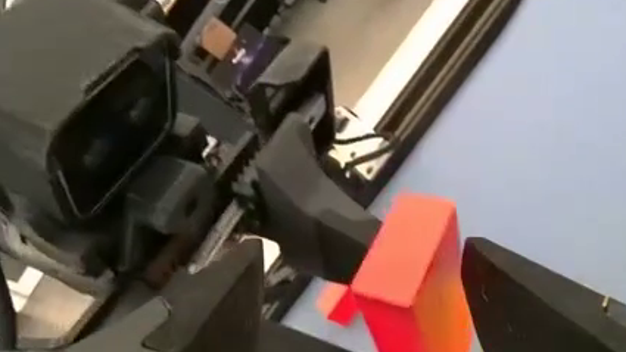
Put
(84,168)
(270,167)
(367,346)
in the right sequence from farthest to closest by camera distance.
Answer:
(367,346) → (270,167) → (84,168)

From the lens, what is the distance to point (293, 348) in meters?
0.13

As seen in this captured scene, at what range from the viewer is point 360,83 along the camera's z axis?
258.6 cm

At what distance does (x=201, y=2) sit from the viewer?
12.200 feet

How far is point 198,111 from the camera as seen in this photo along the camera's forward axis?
1.598 ft

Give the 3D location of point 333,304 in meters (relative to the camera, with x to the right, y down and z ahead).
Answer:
(0.021, 0.131, 0.487)

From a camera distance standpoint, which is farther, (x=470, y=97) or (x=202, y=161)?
(x=470, y=97)

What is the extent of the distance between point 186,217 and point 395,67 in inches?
22.55

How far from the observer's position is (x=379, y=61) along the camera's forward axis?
8.358ft

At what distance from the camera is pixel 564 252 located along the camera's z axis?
0.35 metres

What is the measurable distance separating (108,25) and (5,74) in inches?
1.04

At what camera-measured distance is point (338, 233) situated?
0.15 m

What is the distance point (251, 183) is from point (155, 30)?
0.212 ft

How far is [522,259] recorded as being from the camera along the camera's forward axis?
9.1cm

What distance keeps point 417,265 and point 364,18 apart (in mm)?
3069

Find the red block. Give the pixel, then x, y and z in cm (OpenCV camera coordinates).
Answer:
(411, 282), at (2.1, 2.3, 10.2)

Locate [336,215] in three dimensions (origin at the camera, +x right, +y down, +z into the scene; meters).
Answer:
(0.008, 0.013, 0.154)
